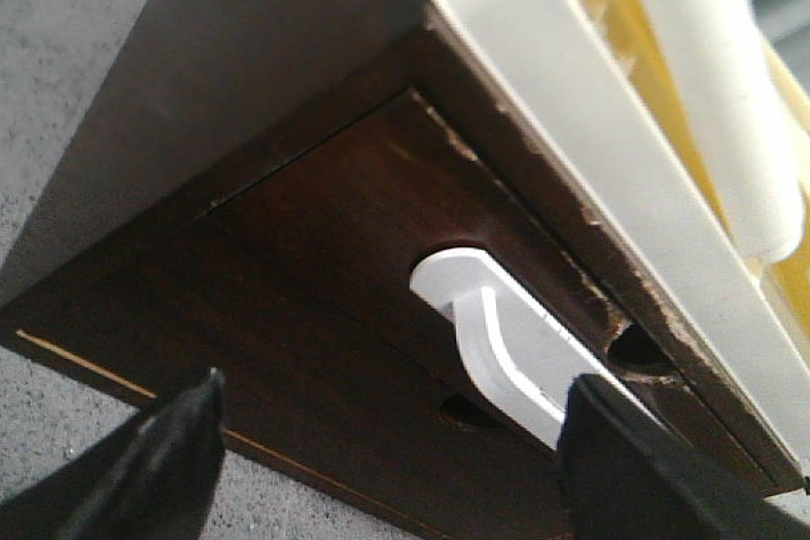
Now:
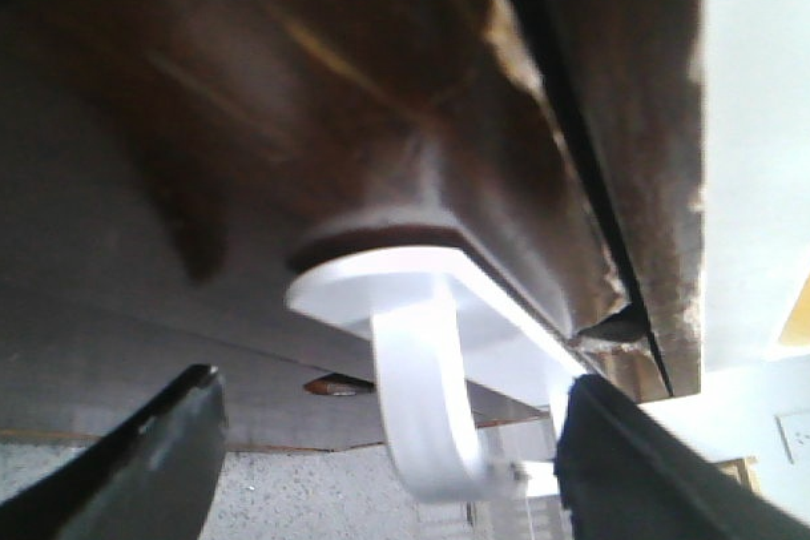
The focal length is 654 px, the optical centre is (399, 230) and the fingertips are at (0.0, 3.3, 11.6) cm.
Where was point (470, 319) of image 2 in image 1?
[509, 308]
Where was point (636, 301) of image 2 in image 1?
[626, 313]
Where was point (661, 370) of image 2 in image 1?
[720, 420]
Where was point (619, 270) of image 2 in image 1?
[591, 279]
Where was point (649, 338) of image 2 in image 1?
[675, 368]
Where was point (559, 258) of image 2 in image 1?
[541, 260]
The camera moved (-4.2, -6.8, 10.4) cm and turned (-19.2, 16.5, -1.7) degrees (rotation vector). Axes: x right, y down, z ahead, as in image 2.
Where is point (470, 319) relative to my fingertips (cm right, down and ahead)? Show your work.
Same point in image 1: (509, 308)
Lens distortion: small
Without the rotation = (509, 308) rotated by (19.2, -16.5, 1.7) degrees = (319, 85)
Shift in y = 85 − 319 = -234 px
Pixels from centre = 85 − 230 = -145 px
Depth = (focal length × move down − pixels from centre × move ahead) / shift = (654 × (-6.8) − (-145) × 10.4) / (-234) = (-4447.2 − (-1508)) / (-234) = -2939.2 / (-234) = 12.6 cm
Right of the camera = (x − centre x) × depth / focal length = (470 − 399) × 12.6 / 654 = 1.4 cm
Down from the camera = (y − centre y) × depth / focal length = (319 − 230) × 12.6 / 654 = 1.7 cm
Offset = (right, down, depth) − fingertips = (1.4, 1.7, 12.6) − (0.0, 3.3, 11.6) = (1.4, -1.6, 1.0) cm
Would the fingertips close on that exact spot? maybe
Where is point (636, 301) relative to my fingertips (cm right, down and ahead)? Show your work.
Same point in image 1: (626, 313)
Lens distortion: small
Without the rotation = (626, 313) rotated by (19.2, -16.5, 1.7) degrees = (430, 95)
Shift in x = 430 − 636 = -206 px
Pixels from centre = 430 − 399 = 31 px
Depth = (focal length × move right − pixels from centre × move ahead) / shift = (654 × (-4.2) − 31 × 10.4) / (-206) = (-2746.8 − 322.4) / (-206) = -3069.2 / (-206) = 14.9 cm
Right of the camera = (x − centre x) × depth / focal length = (636 − 399) × 14.9 / 654 = 5.4 cm
Down from the camera = (y − centre y) × depth / focal length = (301 − 230) × 14.9 / 654 = 1.6 cm
Offset = (right, down, depth) − fingertips = (5.4, 1.6, 14.9) − (0.0, 3.3, 11.6) = (5.4, -1.7, 3.3) cm
Would the fingertips close on that exact spot? no
